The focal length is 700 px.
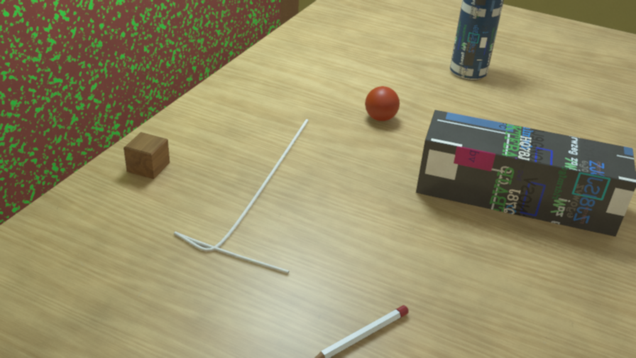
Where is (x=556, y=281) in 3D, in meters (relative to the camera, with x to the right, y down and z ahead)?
(0.222, 0.096, 0.648)

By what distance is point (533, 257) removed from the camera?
67.4 cm

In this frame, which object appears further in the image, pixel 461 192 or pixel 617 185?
pixel 461 192

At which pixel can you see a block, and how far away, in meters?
(147,155), 0.722 meters

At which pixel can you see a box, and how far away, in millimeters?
(527,172), 693 millimeters

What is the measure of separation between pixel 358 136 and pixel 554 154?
233 millimetres

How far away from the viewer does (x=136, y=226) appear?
2.225 ft

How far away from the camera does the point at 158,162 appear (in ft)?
2.42

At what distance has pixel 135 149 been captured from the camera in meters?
0.72

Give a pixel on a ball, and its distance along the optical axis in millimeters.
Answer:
(382, 104), 833 millimeters

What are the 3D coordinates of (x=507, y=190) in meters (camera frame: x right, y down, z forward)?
(0.194, 0.012, 0.711)

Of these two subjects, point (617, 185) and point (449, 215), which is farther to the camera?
point (449, 215)

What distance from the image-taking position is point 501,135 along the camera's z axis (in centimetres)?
72.0

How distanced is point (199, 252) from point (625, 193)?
0.41 meters

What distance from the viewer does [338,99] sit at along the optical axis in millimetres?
899

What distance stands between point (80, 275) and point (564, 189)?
0.47 m

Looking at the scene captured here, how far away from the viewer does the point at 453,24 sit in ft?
3.66

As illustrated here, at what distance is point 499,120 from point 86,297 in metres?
0.54

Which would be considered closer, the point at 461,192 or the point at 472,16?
the point at 461,192

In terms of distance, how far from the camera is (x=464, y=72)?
953 millimetres
